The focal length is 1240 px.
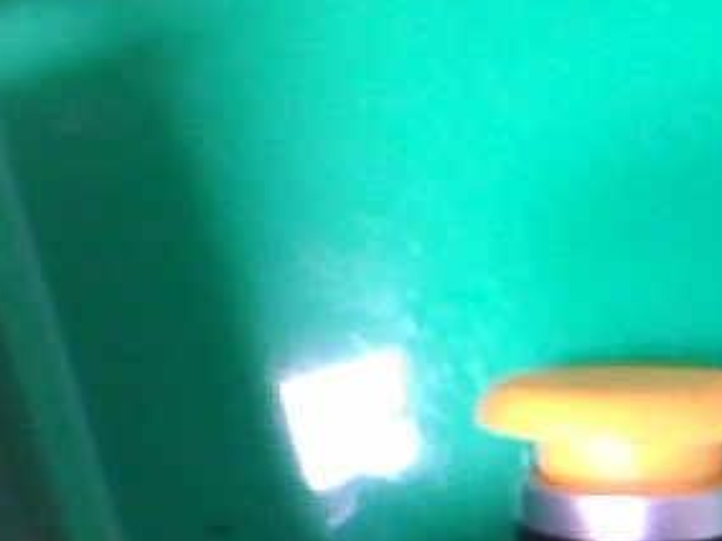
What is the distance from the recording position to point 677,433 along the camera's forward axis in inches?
5.21

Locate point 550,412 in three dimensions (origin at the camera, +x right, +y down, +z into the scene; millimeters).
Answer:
(21, 16, 136)

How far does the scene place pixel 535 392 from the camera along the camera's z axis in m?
0.140

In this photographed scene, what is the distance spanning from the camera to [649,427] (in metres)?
0.133

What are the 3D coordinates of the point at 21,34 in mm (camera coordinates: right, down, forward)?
(-43, -30, 174)

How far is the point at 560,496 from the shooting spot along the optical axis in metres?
0.135

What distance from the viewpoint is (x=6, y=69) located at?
0.570 ft

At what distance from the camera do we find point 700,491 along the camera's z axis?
0.435 feet

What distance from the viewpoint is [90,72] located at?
0.173 m

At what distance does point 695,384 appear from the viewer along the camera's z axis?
139 mm

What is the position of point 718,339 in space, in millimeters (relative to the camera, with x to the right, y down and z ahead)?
(48, 9, 162)

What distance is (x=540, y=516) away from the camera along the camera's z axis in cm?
13.7
